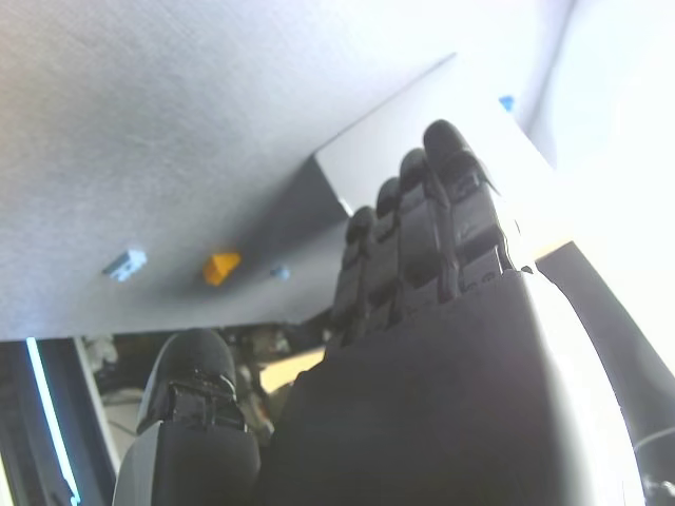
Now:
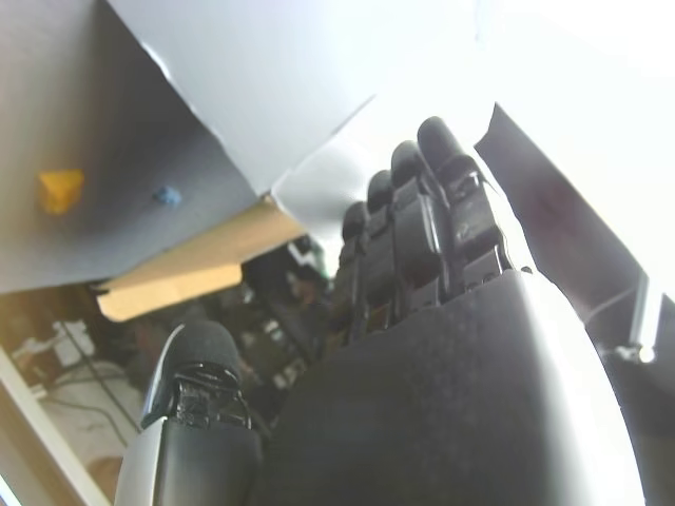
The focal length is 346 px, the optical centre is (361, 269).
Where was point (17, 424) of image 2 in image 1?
[97, 443]
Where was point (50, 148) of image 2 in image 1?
[230, 239]
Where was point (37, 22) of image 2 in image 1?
[268, 171]
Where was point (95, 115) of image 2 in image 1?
[268, 221]
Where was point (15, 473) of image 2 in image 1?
[87, 490]
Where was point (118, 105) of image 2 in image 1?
[285, 216]
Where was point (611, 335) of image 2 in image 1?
[661, 468]
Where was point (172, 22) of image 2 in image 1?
[366, 192]
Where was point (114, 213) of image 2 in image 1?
[241, 281]
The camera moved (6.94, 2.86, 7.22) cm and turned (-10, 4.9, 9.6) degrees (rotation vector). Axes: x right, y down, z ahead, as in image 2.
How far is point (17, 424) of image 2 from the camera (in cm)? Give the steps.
Same point in image 1: (97, 443)
Lens distortion: too large to triangulate
Depth by eye ~ 47.5 cm
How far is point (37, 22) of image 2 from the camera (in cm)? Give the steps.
Same point in image 1: (268, 171)
Lens distortion: too large to triangulate
Depth by eye ~ 19.2 cm
